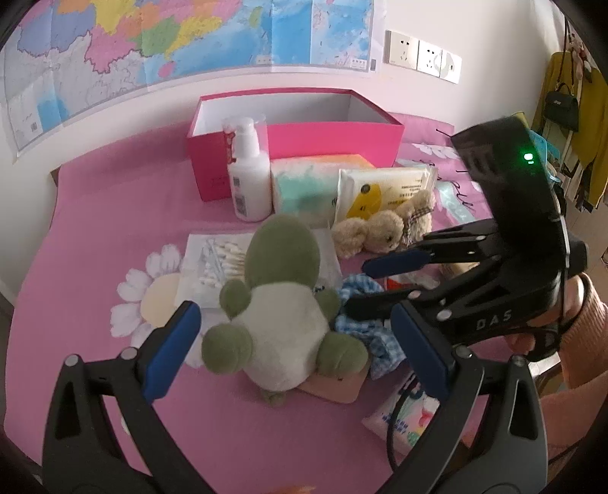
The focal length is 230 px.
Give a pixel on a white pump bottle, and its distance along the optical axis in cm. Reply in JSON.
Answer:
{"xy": [247, 179], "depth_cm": 23.2}

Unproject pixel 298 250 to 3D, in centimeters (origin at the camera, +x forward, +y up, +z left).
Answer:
(15.1, -0.5, -0.2)

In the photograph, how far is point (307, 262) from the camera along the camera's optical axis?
0.497 feet

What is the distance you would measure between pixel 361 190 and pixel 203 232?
177 mm

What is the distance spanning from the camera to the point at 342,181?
0.204 m

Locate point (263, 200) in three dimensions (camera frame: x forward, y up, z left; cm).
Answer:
(25.5, 4.6, 3.6)

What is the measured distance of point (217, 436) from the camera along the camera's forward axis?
0.380ft

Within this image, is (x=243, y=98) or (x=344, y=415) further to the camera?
(x=243, y=98)

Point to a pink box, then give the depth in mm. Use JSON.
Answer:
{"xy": [304, 137], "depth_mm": 260}

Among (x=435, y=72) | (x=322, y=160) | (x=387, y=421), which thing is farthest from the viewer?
(x=435, y=72)

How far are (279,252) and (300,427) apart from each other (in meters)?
0.126

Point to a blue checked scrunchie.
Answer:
(382, 345)

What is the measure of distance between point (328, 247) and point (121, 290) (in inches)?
8.62

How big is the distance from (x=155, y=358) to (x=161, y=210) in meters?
0.270

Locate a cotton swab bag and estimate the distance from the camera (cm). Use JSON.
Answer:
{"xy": [217, 262], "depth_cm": 21.3}

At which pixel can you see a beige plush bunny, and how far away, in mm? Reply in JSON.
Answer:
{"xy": [384, 228], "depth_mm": 197}

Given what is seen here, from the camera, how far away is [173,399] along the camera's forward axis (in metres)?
0.132

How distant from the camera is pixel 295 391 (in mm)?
145

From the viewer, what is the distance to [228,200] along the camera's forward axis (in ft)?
0.972

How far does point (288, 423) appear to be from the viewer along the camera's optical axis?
12.8 cm

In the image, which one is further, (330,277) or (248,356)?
(330,277)

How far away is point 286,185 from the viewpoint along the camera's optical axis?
222 millimetres

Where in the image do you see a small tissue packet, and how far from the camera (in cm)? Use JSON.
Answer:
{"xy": [403, 422], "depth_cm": 10.9}
